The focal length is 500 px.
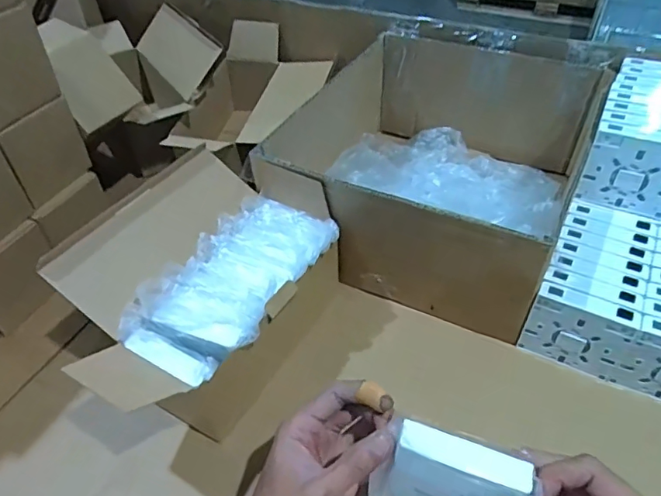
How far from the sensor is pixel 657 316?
443 millimetres

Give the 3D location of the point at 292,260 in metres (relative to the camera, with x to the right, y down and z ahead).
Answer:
(-0.036, 0.012, 0.483)

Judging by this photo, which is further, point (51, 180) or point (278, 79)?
point (278, 79)

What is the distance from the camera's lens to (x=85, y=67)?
0.556m

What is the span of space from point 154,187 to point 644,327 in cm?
47.0

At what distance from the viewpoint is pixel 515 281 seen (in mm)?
458

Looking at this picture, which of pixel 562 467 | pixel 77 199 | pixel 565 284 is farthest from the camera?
pixel 77 199

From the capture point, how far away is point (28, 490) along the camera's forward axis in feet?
1.429

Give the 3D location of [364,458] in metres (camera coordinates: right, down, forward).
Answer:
(0.022, 0.139, 0.332)

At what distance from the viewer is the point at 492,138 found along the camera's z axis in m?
0.721

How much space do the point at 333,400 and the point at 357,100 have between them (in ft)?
1.504

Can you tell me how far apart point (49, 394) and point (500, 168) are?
603 mm

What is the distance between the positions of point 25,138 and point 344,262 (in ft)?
1.176

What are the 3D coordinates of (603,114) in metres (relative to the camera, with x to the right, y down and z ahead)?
(0.277, -0.136, 0.511)

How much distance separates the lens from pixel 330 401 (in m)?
0.360

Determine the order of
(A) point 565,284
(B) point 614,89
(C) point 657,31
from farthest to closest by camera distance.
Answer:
(C) point 657,31 > (B) point 614,89 > (A) point 565,284

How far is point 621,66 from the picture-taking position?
1.896 feet

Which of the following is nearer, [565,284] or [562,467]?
[562,467]

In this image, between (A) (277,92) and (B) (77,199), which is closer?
(B) (77,199)

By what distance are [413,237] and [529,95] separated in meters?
0.317

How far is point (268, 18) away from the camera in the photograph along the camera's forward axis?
77.5cm

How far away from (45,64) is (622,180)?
0.605 metres

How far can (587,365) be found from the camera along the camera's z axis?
0.489 meters
